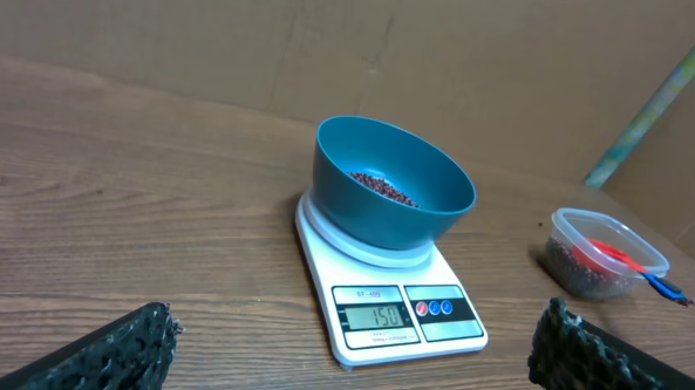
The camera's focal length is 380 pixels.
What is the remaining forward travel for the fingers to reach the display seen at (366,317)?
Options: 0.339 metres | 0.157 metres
0.157 metres
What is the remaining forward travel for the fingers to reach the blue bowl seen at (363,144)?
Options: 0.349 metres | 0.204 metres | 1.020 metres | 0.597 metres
0.349 metres
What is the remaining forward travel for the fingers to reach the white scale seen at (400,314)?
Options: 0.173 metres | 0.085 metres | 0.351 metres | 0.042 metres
0.173 metres
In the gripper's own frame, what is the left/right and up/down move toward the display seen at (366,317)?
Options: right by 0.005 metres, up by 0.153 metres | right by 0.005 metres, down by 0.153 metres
right by 0.005 metres, down by 0.153 metres
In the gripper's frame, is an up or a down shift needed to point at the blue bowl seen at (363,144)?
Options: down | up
down
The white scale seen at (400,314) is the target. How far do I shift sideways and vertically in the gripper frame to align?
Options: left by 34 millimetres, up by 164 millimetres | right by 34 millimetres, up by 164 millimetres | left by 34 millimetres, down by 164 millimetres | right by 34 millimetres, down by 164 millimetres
right by 34 millimetres, down by 164 millimetres
